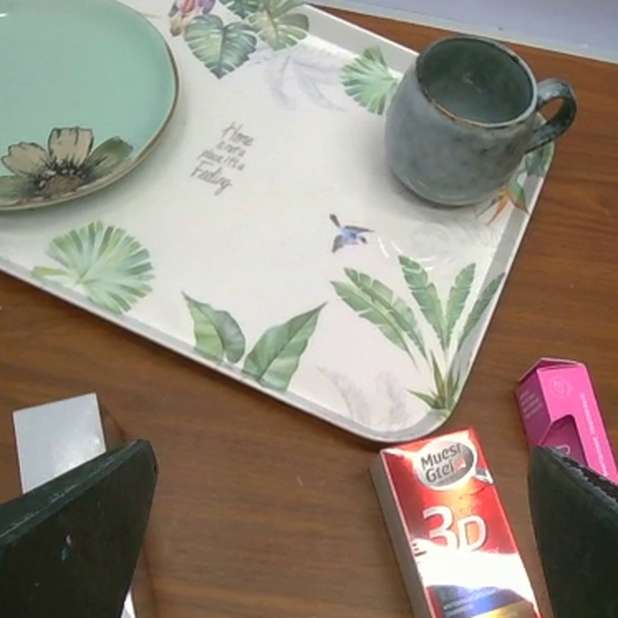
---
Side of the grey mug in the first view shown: right.
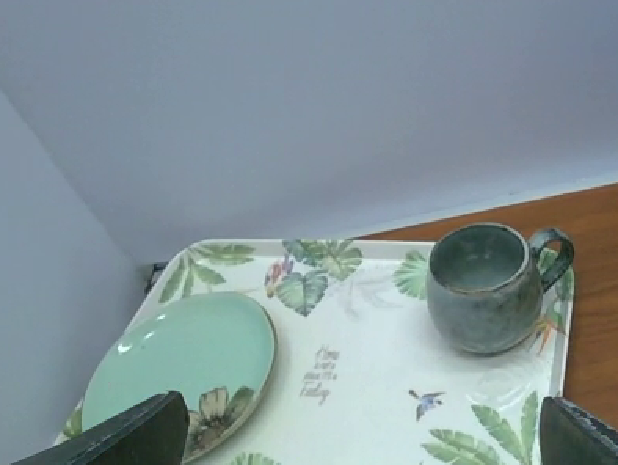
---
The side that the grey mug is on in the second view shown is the right.
